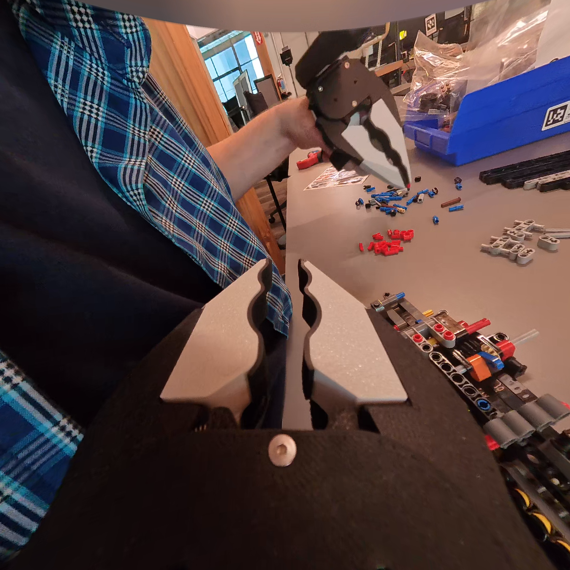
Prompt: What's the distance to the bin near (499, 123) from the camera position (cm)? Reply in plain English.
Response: The distance from the camera to the bin near (499, 123) is 35.7 cm.

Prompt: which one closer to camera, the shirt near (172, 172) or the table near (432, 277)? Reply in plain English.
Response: Of the shirt near (172, 172) and the table near (432, 277), the shallower in depth is the shirt.

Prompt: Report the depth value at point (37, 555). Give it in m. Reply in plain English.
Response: From the lens, point (37, 555) is about 0.040 m away.

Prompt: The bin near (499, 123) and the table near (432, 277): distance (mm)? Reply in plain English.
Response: Taking depth into account, the bin near (499, 123) and the table near (432, 277) are 311 mm apart.

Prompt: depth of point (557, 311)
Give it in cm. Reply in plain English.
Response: Point (557, 311) sits 17.8 cm from the camera.

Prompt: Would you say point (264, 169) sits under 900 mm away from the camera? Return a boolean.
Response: True

